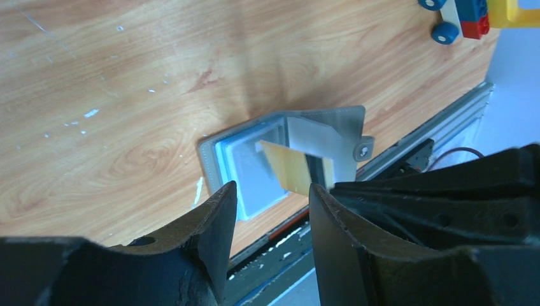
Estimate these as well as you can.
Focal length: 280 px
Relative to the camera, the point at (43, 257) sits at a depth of 3 cm.
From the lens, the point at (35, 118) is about 15 cm away.
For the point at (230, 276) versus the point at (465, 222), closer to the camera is the point at (465, 222).
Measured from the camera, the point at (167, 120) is 20 cm away.
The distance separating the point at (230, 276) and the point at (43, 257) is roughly 33 cm.
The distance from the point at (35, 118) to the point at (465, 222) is 25 cm.
